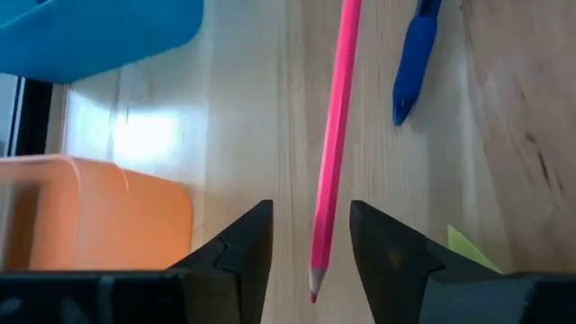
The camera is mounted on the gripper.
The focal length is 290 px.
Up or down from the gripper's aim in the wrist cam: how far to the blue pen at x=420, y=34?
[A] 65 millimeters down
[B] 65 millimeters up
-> B
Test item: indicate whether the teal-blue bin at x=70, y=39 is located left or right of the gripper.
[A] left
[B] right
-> A
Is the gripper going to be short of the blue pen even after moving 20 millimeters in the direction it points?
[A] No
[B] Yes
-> B
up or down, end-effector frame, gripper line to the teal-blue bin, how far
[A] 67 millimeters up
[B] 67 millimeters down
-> A
